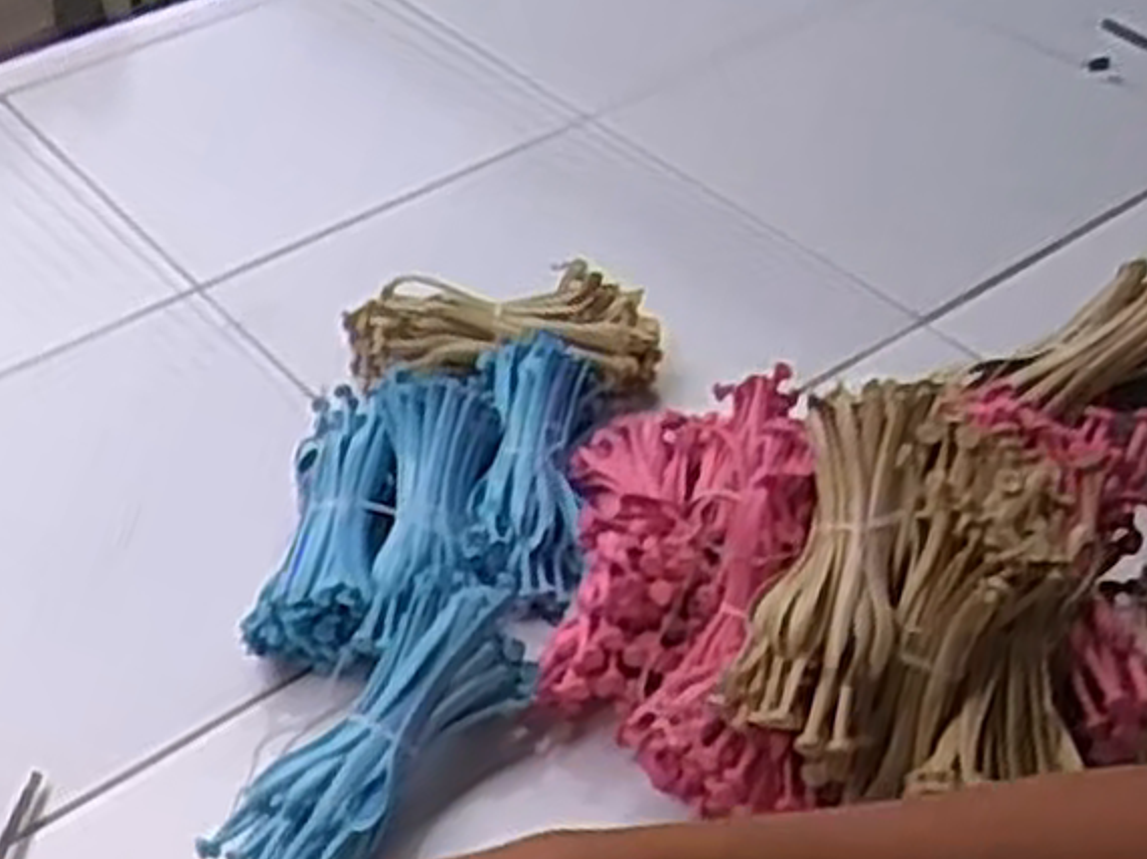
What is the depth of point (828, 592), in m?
0.78
